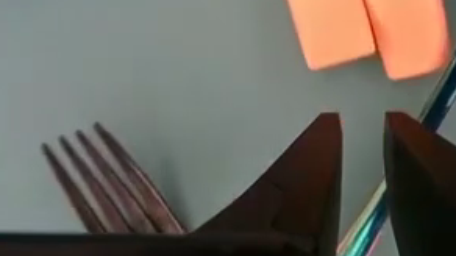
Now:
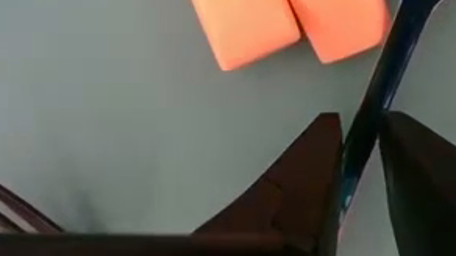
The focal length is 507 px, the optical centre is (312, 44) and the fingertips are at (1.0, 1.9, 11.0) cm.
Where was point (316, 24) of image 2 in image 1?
[389, 46]
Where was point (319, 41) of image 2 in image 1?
[389, 60]
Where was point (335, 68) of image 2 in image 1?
[400, 85]
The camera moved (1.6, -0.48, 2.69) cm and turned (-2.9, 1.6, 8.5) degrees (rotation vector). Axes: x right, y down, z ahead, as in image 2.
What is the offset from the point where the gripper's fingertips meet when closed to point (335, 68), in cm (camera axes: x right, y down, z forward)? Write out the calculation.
Match in image 1: (400, 85)
Lens distortion: small
With the camera's turn undone = (400, 85) rotated by (2.9, -1.6, -8.5) degrees = (389, 47)
Shift in x = 389 - 335 = 54 px
Pixels from centre = 389 - 312 = 77 px
Depth = (focal length * move right - pixels from centre * move ahead) / shift = (507 * 1.6 - 77 * 2.69) / 54 = (811.2 - 207.13) / 54 = 604.07 / 54 = 11.2 cm
Right of the camera = (x - centre x) * depth / focal length = (335 - 312) * 11.2 / 507 = 0.5 cm
Down from the camera = (y - centre y) * depth / focal length = (68 - 44) * 11.2 / 507 = 0.5 cm
From the fingertips = (right, down, depth) - fingertips = (0.5, 0.5, 11.2) - (1.0, 1.9, 11.0) = (-0.5, -1.4, 0.2) cm
Between the fingers? maybe
